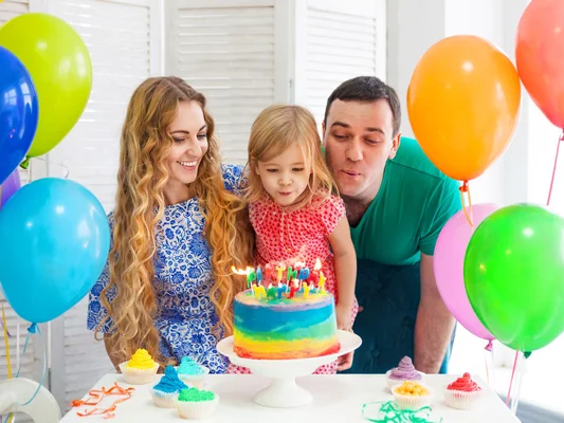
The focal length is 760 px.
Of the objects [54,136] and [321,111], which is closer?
[54,136]

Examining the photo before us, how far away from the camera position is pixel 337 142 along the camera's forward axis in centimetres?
237

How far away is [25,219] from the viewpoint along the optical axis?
1675mm

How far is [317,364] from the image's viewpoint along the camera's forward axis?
1.67 metres

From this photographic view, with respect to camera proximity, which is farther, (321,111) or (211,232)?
(321,111)

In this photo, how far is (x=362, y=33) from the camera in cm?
376

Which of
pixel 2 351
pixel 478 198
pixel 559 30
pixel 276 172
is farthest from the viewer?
pixel 478 198

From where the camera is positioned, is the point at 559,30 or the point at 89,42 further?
the point at 89,42

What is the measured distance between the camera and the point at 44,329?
3.17m

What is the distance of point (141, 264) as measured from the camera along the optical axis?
2266 millimetres

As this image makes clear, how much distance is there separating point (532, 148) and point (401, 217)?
146 cm

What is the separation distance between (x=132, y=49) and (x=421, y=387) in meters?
2.27

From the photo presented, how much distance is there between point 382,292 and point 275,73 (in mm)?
1249

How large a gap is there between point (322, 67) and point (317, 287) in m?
1.96

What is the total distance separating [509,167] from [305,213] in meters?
1.82

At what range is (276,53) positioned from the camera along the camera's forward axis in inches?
137

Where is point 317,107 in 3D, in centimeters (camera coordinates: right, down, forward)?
(17, -49, 357)

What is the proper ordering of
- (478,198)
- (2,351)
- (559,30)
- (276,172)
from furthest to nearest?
(478,198) → (2,351) → (276,172) → (559,30)

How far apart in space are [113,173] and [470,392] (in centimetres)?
214

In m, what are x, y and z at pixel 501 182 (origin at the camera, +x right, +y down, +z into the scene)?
(1.11, -0.15, 3.85)

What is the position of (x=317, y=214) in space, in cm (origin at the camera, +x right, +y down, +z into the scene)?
(11, 1, 234)

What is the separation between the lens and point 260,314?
66.2 inches

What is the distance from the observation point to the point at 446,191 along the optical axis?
8.33ft
